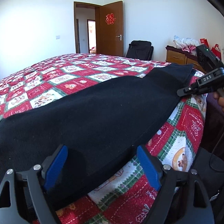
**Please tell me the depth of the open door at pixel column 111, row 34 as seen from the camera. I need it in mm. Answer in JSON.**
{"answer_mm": 2023}

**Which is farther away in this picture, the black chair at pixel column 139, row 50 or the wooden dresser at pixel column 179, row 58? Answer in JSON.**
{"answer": "black chair"}

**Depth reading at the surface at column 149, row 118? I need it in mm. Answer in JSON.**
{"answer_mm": 156}

